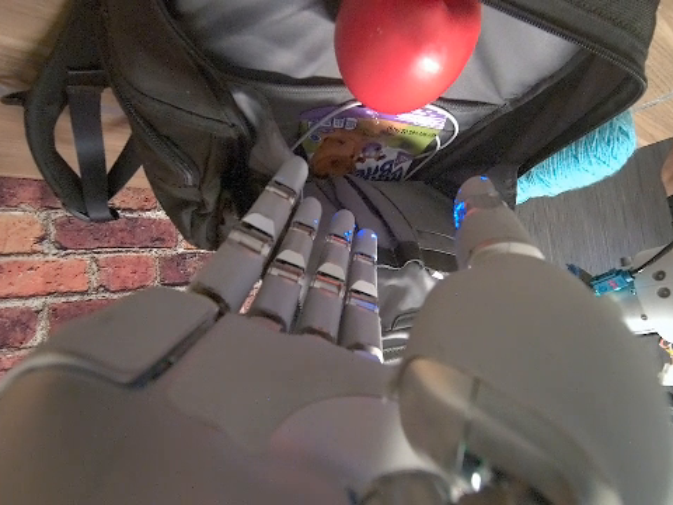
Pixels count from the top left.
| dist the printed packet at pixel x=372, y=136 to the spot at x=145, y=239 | 498 mm |
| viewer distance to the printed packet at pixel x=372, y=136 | 320 mm |
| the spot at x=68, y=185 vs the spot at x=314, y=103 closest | The spot at x=314, y=103 |
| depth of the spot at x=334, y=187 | 316 mm |
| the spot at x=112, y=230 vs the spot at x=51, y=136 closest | The spot at x=51, y=136 |
